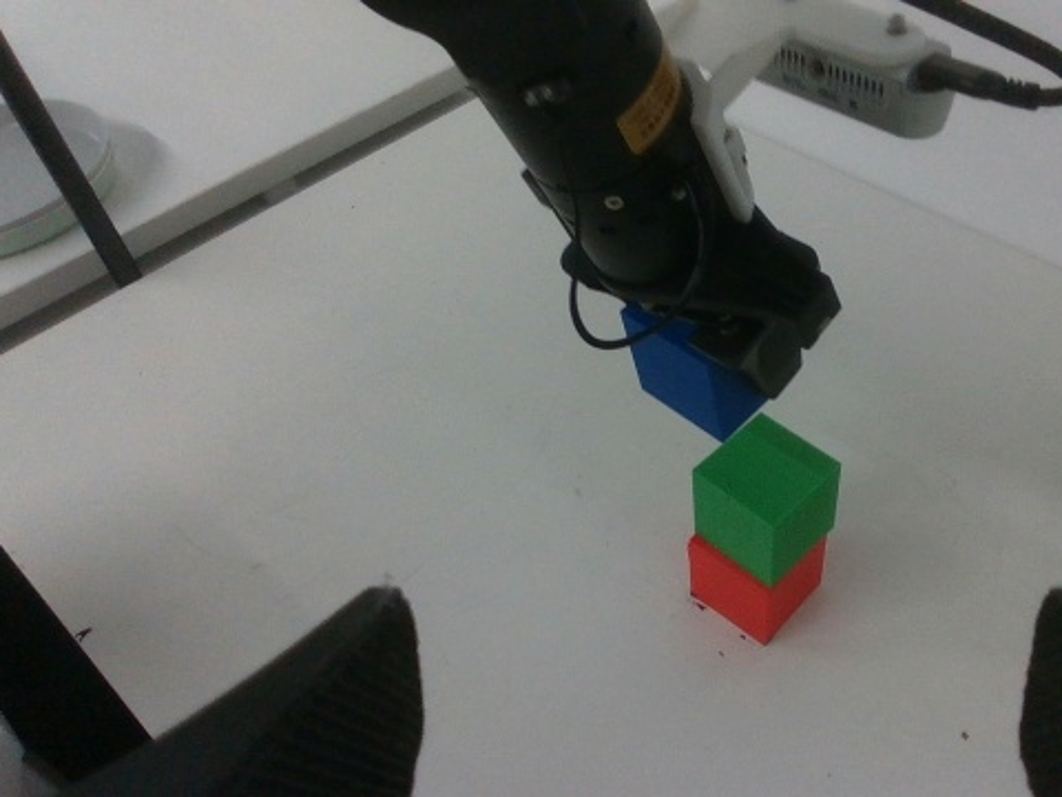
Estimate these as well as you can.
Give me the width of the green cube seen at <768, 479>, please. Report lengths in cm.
7.0 cm
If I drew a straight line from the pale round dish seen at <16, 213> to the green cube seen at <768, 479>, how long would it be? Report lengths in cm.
62.9 cm
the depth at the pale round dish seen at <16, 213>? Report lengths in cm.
74.7 cm
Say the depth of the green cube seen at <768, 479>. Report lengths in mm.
455 mm
